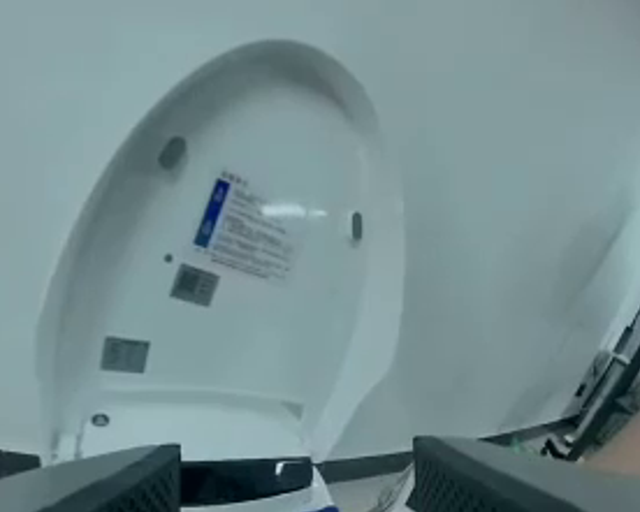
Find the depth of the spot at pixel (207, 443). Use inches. Approximately 15.5 in
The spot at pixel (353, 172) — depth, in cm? Approximately 49.0 cm
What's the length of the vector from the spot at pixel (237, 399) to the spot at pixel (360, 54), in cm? Approximately 54.7 cm
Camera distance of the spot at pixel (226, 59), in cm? Approximately 33.3 cm
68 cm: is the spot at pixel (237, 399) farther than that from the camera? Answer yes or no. No
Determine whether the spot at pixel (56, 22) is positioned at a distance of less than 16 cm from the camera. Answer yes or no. No
